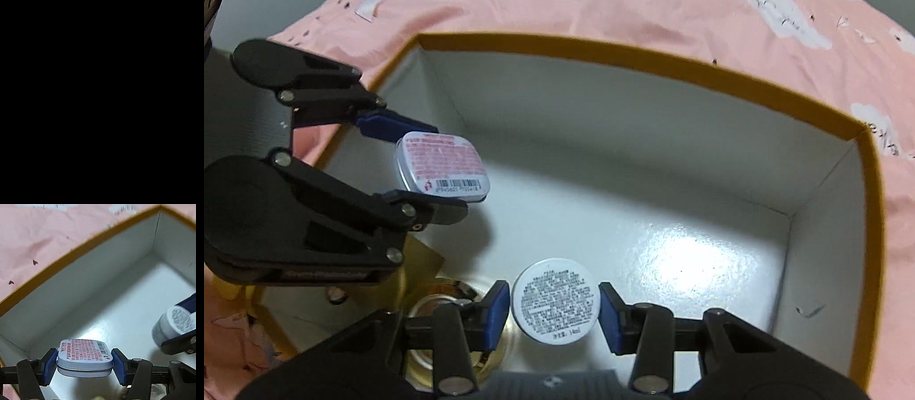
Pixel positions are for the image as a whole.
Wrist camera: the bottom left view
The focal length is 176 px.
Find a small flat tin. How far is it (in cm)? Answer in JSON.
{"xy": [84, 361], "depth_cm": 12.0}
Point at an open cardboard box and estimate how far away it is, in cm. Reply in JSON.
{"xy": [47, 269], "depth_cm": 17.4}
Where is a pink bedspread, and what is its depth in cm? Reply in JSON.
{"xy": [10, 224], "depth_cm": 38.4}
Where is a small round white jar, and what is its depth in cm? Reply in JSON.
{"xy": [174, 323], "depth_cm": 15.3}
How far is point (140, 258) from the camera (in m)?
0.30
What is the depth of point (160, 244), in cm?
28.3
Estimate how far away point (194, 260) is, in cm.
24.1
